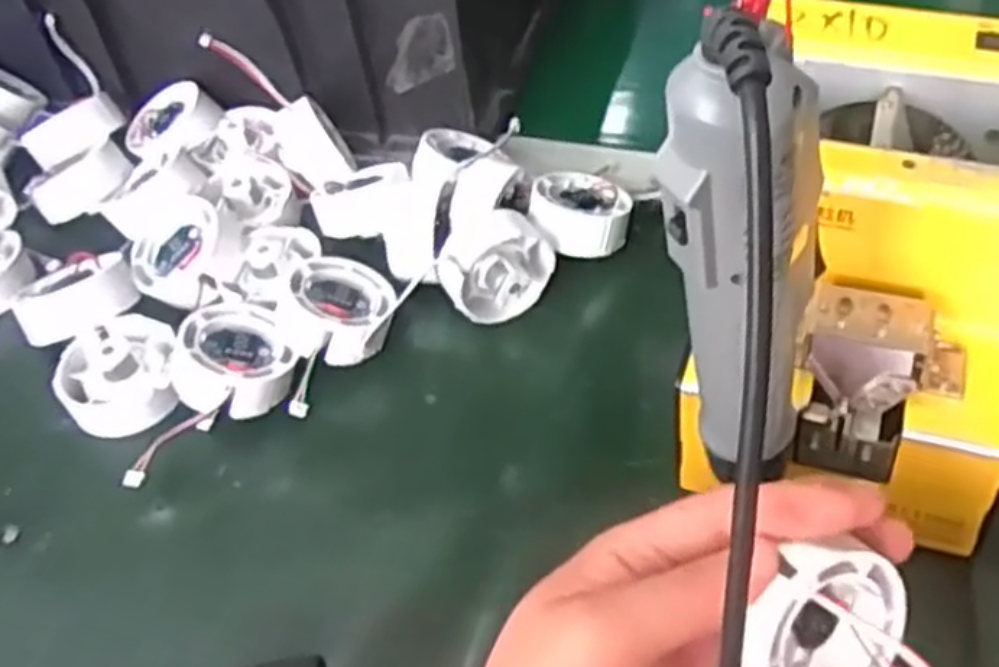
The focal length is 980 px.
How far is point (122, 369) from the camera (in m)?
0.46
